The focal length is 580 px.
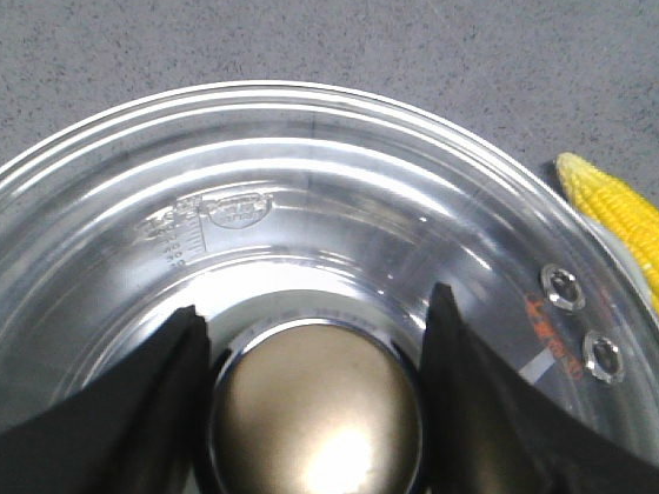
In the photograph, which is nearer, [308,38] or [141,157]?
[141,157]

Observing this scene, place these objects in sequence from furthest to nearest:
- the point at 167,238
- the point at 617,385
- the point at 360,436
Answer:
the point at 167,238 > the point at 617,385 > the point at 360,436

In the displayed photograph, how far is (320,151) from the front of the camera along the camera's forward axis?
0.192 m

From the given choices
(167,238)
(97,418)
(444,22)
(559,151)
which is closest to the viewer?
(97,418)

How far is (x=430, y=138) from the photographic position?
185 mm

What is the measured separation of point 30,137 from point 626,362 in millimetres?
361

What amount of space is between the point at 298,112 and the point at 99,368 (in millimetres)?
114

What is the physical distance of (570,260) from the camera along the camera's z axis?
0.184 metres

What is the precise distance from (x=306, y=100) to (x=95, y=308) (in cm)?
10.0

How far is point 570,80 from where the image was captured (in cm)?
45.1

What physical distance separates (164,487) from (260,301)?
5.00 inches

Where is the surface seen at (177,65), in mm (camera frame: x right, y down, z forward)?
(-110, -132, 414)

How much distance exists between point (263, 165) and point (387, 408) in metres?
0.112

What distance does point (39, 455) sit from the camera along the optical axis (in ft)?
0.224

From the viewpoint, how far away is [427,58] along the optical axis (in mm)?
446

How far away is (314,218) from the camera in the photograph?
21.0cm

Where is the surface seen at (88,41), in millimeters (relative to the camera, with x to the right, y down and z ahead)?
(-174, -148, 414)

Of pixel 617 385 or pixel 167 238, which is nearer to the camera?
pixel 617 385

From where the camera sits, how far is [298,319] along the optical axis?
10.9cm

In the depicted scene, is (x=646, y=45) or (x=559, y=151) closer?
(x=559, y=151)

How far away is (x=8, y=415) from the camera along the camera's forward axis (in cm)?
18.9

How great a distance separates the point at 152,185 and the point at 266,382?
0.105 metres

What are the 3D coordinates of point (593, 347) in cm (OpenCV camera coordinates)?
(8.2, 3.1, 18.2)
